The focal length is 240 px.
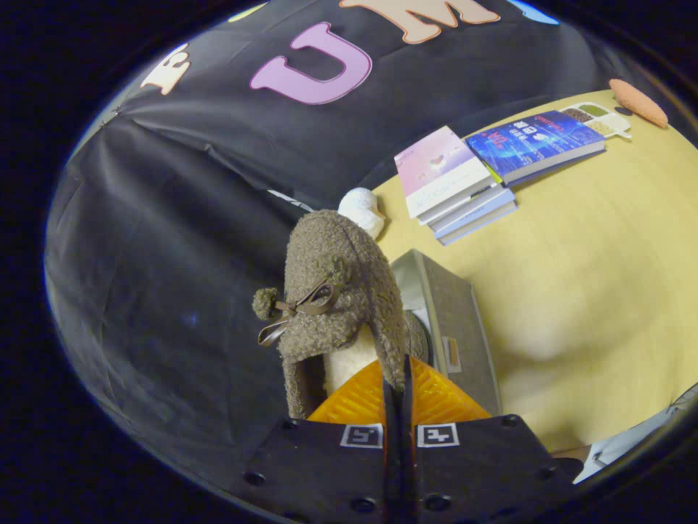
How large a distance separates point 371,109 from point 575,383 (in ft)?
2.82

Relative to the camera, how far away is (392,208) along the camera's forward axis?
59.8cm

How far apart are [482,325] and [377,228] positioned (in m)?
0.34

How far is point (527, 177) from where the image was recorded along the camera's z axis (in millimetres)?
300

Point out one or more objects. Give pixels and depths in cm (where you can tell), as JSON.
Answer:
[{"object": "pale yellow wooden bench", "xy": [619, 255]}, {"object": "grey fabric-covered storage box", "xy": [456, 320], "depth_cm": 23.2}]

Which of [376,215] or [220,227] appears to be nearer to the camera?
[376,215]

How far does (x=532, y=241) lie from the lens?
291 millimetres

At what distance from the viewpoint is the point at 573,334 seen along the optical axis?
0.620 ft

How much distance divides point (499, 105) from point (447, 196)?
589 millimetres

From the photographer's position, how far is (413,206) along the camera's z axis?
1.289 ft

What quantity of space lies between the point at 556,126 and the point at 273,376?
3.135 ft

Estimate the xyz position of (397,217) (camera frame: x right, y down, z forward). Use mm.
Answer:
(115, -125, 567)

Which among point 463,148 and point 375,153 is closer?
point 463,148

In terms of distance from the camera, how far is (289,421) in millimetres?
68

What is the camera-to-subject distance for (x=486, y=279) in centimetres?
33.1

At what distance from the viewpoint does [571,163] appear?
0.853 feet

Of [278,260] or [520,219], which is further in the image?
[278,260]

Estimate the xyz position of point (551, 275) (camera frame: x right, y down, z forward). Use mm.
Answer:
(283, 19, 248)
